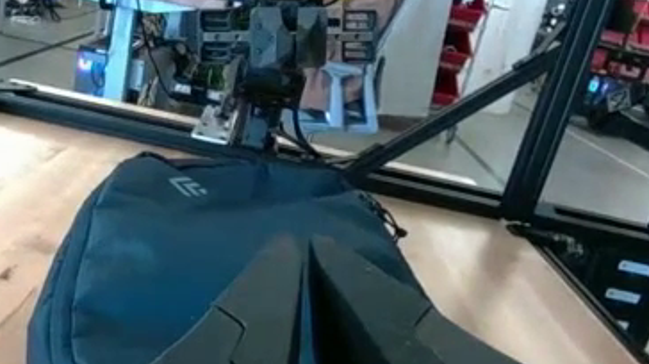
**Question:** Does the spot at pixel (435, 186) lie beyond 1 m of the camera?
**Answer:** no

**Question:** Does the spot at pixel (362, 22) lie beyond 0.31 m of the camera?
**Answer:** yes

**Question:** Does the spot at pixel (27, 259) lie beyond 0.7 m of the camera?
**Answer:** no

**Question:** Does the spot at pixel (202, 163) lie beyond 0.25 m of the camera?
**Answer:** yes

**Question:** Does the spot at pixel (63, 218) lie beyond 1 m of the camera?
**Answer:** no

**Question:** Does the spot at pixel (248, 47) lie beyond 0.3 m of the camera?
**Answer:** yes

